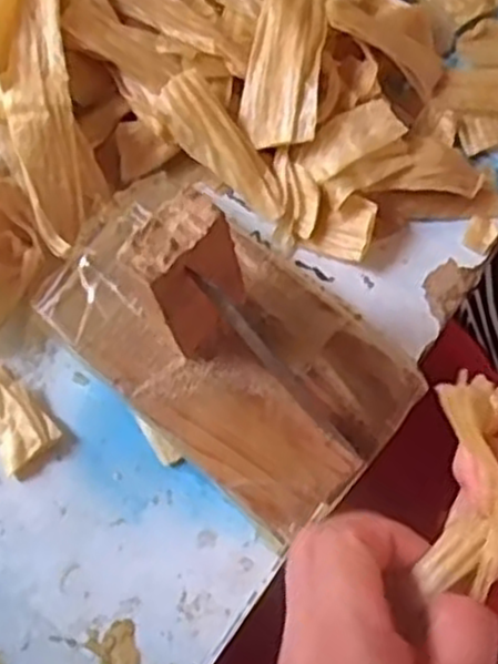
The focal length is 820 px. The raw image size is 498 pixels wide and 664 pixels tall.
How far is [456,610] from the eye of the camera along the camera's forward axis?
276 millimetres

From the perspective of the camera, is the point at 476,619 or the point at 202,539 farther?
the point at 202,539

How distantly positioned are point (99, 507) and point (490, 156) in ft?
0.783

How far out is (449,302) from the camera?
36.8 cm

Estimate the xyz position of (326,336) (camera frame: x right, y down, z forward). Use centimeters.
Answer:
(3.2, 0.2, 34.2)

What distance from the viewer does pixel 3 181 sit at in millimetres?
354

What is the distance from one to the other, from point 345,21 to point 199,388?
178 millimetres

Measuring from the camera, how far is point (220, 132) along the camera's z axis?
0.364m

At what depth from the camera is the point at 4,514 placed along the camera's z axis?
1.108 feet

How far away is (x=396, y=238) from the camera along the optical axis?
37.8cm

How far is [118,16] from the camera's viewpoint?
38.6 centimetres

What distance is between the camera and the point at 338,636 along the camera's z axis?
0.847 feet

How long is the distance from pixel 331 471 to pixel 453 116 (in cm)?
17.9

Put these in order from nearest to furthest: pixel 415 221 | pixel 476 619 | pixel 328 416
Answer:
pixel 476 619 < pixel 328 416 < pixel 415 221

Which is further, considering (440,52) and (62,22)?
(440,52)

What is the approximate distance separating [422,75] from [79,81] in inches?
6.27

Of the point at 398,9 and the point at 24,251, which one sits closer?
the point at 24,251

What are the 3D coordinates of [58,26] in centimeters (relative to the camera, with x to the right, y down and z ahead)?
(-8.4, -13.5, 36.4)

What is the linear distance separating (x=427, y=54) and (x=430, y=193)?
2.93 inches

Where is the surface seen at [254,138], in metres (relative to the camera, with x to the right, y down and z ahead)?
(0.002, -0.086, 0.369)

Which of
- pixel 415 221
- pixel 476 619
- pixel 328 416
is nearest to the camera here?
pixel 476 619

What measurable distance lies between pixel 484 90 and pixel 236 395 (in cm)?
19.2

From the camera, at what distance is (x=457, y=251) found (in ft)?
1.228
